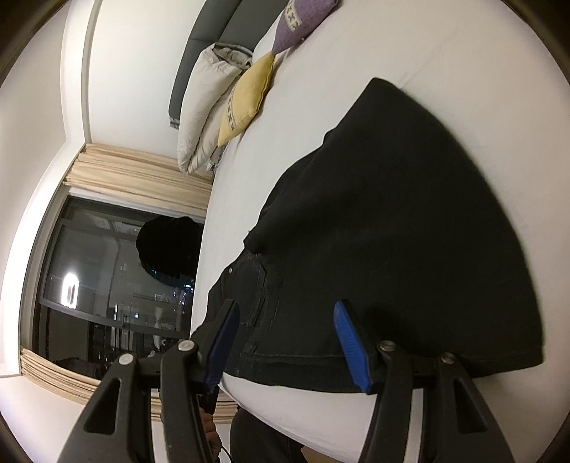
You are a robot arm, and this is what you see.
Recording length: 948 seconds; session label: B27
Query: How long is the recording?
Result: 948 seconds
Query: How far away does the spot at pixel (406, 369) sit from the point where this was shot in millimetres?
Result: 60 millimetres.
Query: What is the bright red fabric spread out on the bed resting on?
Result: The fabric spread on the bed is black, not red, and it rests on a pale bed surface.
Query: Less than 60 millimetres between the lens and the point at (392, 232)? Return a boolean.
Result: False
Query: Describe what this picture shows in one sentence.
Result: A wide-angle view shows a dark gripper in front of a bed with a black piece of clothing or fabric spread on it, with cushions at the far end and a window with curtains to the left.
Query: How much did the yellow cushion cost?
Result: I can't tell the cushion's price from the photo.
